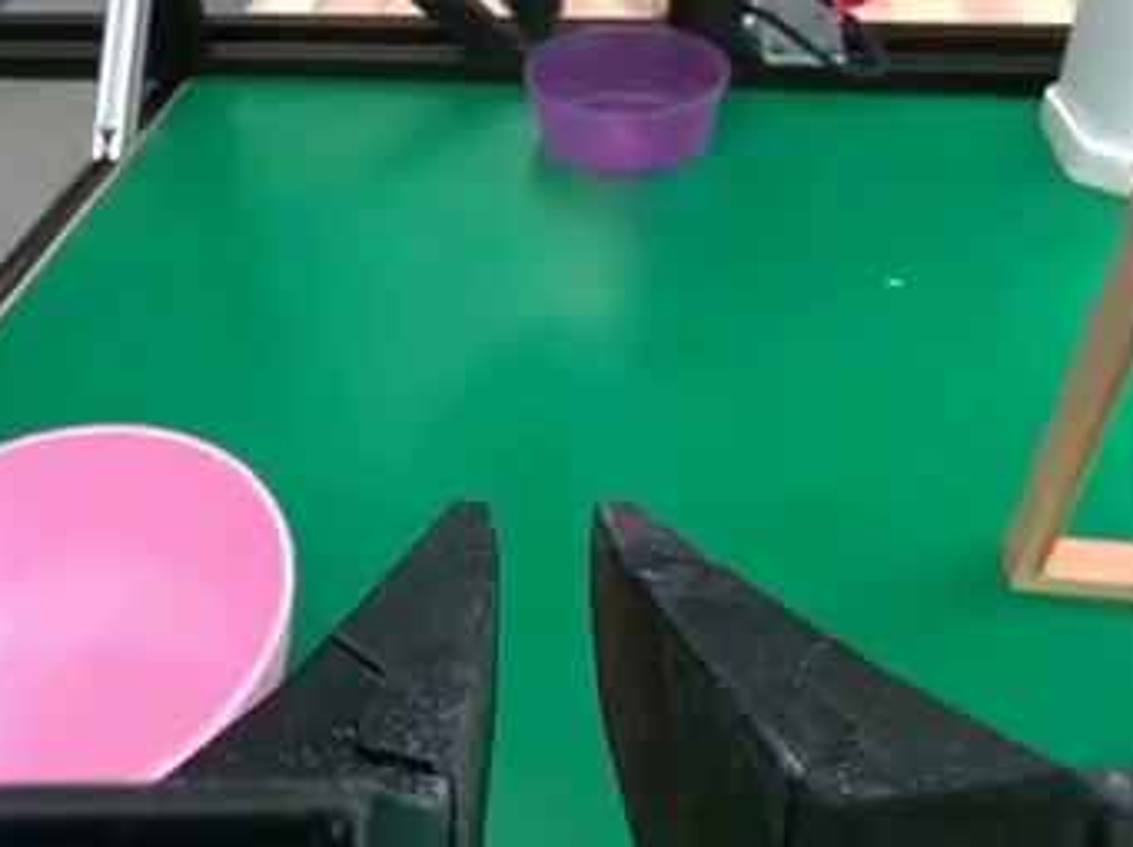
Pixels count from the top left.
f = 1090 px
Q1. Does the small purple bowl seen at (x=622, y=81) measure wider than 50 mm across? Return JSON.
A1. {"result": true}

